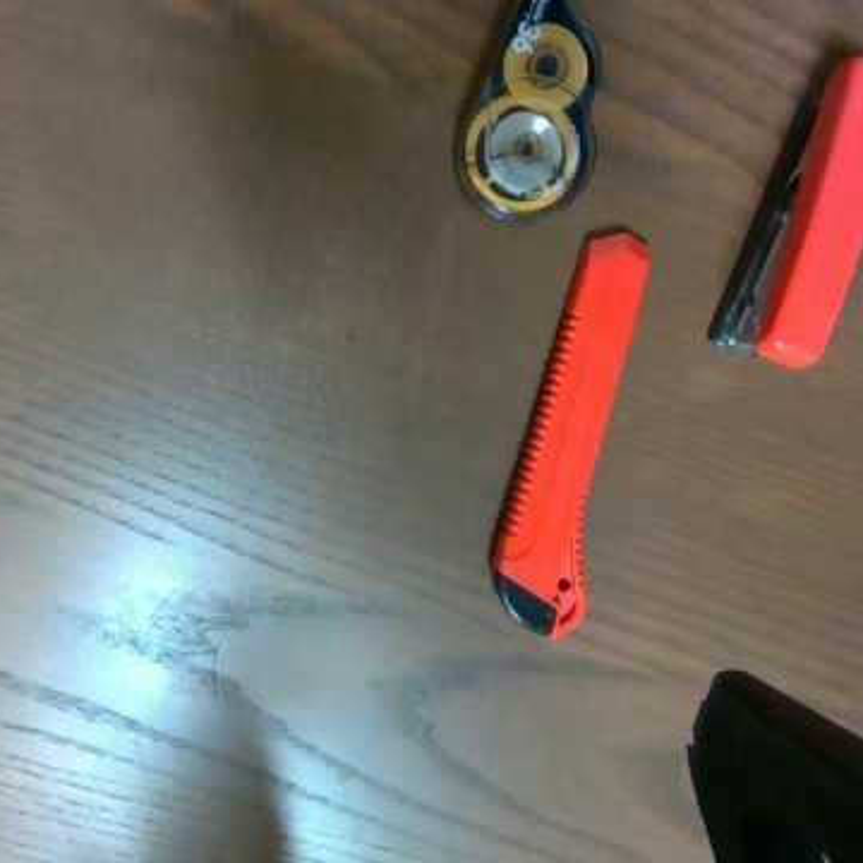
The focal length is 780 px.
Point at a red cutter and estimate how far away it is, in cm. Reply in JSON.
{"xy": [535, 559], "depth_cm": 28.3}
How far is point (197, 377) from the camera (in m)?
0.281
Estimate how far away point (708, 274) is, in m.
0.286
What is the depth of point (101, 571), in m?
0.290
